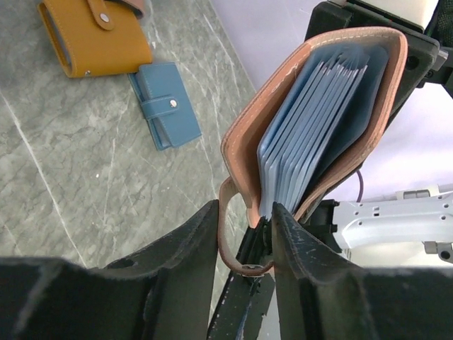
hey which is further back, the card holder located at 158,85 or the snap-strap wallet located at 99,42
The card holder is deeper.
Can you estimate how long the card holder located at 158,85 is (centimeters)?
I'd guess 10.4 centimeters.
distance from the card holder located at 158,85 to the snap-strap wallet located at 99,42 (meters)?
Somewhere around 0.077 meters.
